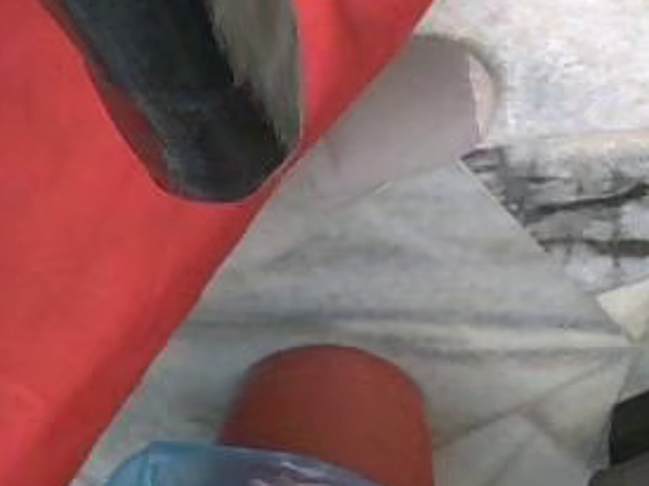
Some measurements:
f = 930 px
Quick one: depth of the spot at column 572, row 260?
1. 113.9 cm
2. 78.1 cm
2
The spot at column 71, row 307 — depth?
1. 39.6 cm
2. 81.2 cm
1
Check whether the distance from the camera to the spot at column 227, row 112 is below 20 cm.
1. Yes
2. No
1
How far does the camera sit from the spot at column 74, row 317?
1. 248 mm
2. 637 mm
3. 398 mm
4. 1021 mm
3
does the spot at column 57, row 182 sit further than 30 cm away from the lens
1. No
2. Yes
2
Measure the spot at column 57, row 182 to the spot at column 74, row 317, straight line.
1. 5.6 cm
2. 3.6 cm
1
